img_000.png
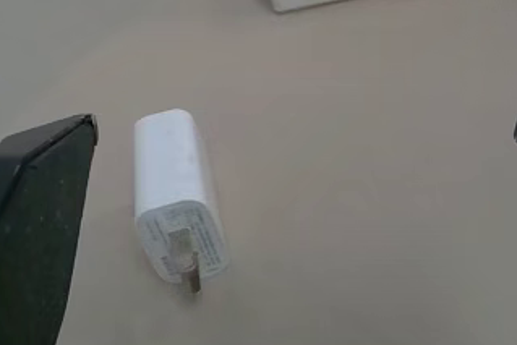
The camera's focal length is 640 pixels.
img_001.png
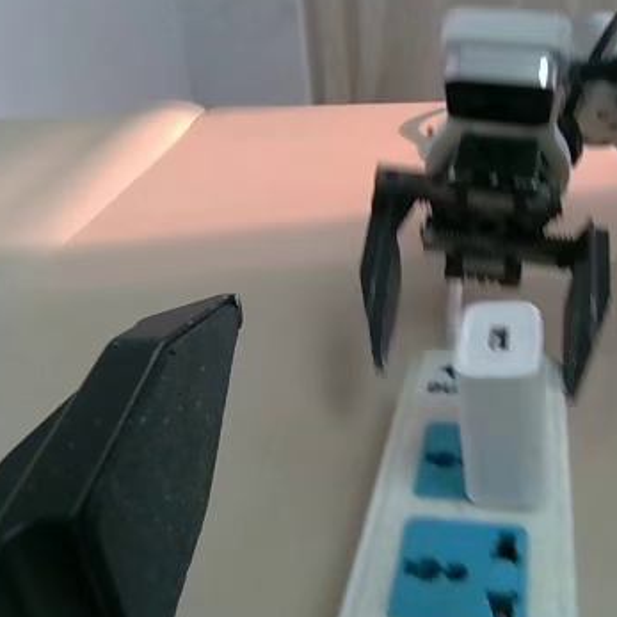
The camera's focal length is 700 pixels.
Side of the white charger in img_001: right.
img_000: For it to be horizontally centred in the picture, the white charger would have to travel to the right.
